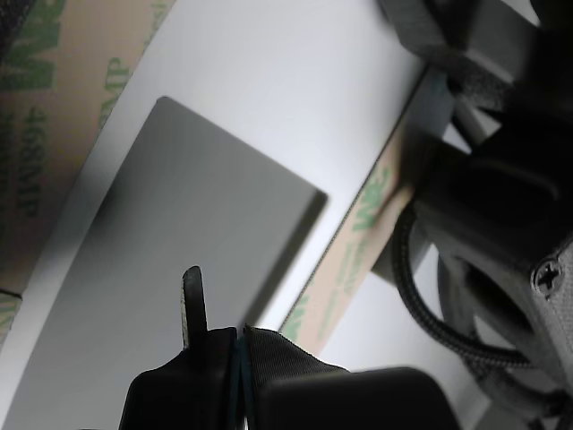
1. Find the depth of the spot at <267, 138>. (in mm) Answer in a sentence.
From the viewpoint of this photo, the spot at <267, 138> is 164 mm away.
2. Where along the depth axis is the spot at <31, 365>, counting from the camera, in mm? Answer in a sentence.
Along the camera's viewing axis, the spot at <31, 365> is 136 mm out.
3. What depth would a depth sensor at the camera report for the spot at <239, 135>, in mm? Answer in a sentence.
The image puts the spot at <239, 135> at a depth of 156 mm.
4. How far off is the spot at <417, 152> from whoever took this picture, in mm? Answer in a sentence.
The image puts the spot at <417, 152> at a depth of 217 mm.
